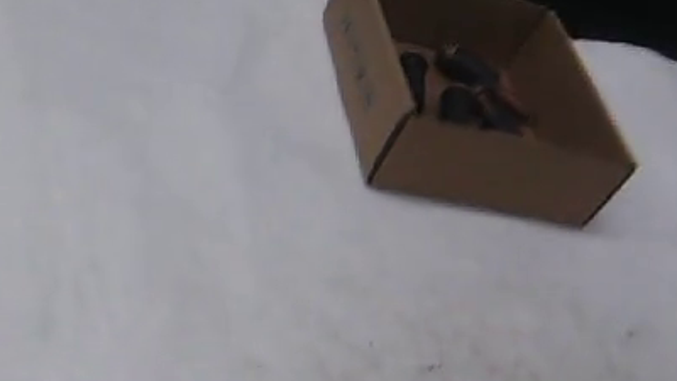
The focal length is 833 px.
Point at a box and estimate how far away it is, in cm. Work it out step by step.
Location: (493, 182)
Opposite edges: (330, 53), (633, 158)
Span in pixels = √((633 − 330)² + (158 − 53)²) = 321 px
Actual span ≈ 18.4 cm
Distance = focal length × actual span ÷ span in pixels = 833 × 18.4 ÷ 321 = 47.7 cm
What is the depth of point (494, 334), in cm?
40.0
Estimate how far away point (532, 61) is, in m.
0.555
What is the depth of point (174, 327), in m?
0.326
